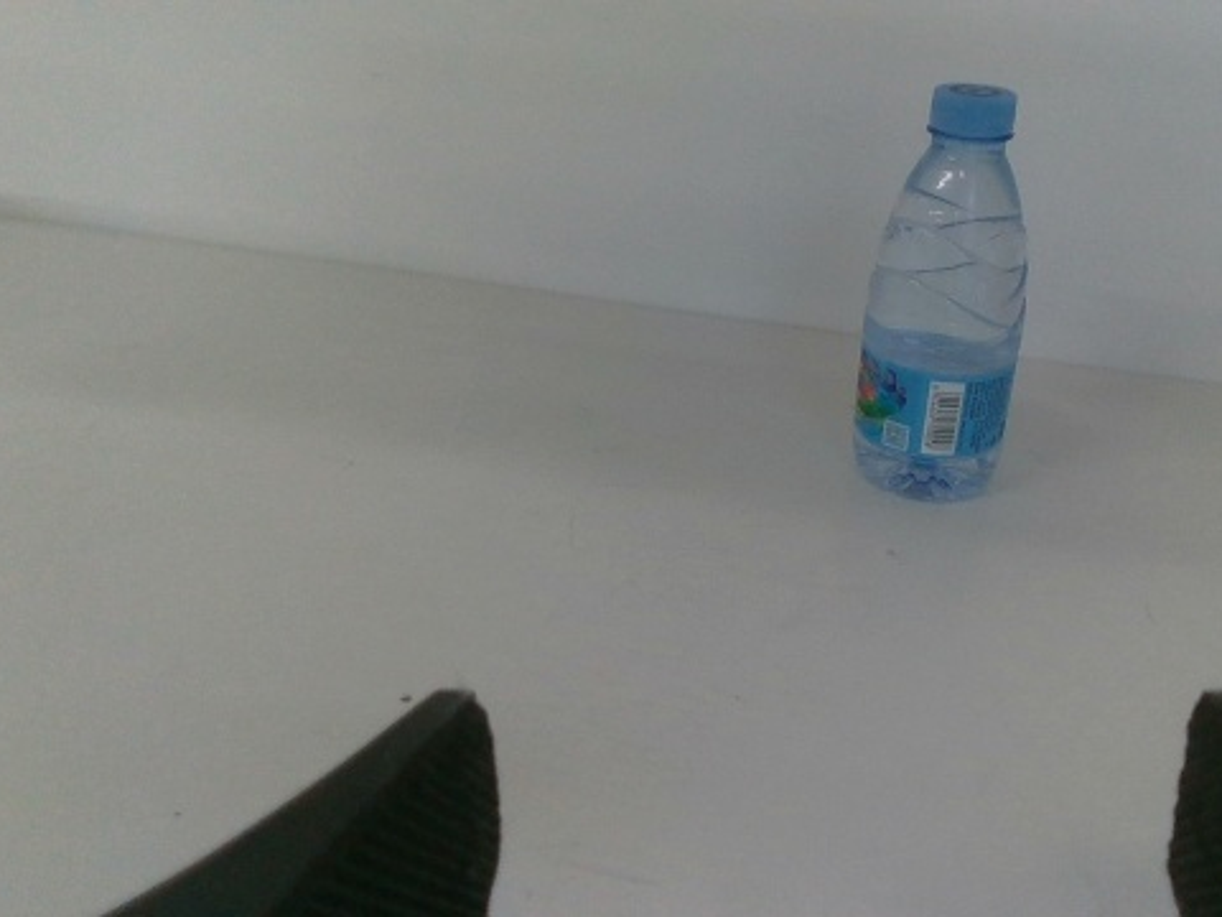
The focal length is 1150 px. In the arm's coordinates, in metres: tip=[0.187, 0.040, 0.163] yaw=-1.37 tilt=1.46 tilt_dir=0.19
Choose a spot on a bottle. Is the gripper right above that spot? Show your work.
Bottle: at (945, 309)
Going straight down, the gripper lands: below the image
Offset right in the image ≈ 0.061 m
Offset up in the image ≈ 0.341 m
Image right, in the arm's axes = (cos(yaw), sin(yaw)) = (cos(-1.37), sin(-1.37)) = (0.199, -0.980)
Image up, in the arm's axes = (-sin(yaw), cos(yaw)) = (0.980, 0.199)
Move = offset right × image right + offset up × image up = 0.061 × (0.199, -0.980) + 0.341 × (0.980, 0.199) = (0.346, 0.008) m
Target = tip + move = (0.187, 0.040) + (0.346, 0.008) = (0.533, 0.048) m
Length of the move = √(0.346² + 0.008²) = 0.346 m
Lined up (within 0.02 m)? 0.346 ≥ 0.02, so no
